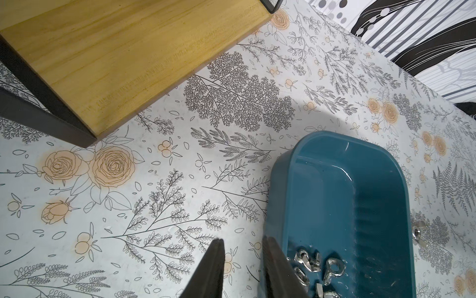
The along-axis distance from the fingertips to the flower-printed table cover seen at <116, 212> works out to 5.7 centimeters.
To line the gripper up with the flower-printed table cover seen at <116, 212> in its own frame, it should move 12.0 centimeters to the left and 3.7 centimeters down.
